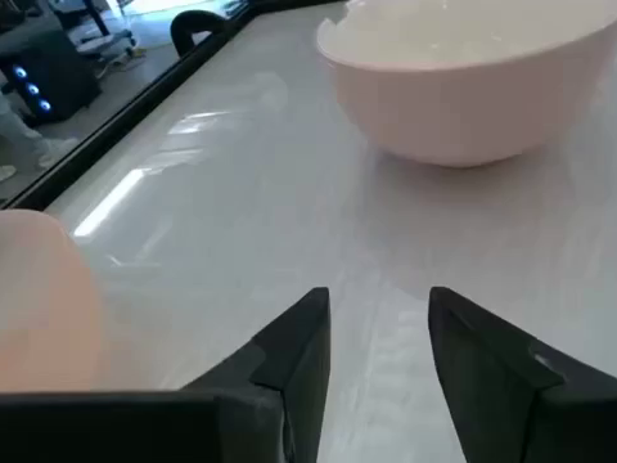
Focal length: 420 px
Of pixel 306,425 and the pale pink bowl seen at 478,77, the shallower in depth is pixel 306,425.
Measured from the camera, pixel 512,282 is 0.195 m away.
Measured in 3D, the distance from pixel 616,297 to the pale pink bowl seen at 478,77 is 0.119 m.
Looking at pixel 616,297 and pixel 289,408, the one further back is pixel 616,297.
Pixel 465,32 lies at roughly 0.315 m from the camera.
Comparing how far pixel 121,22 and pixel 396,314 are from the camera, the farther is pixel 121,22.
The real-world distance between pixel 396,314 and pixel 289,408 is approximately 0.146 m.
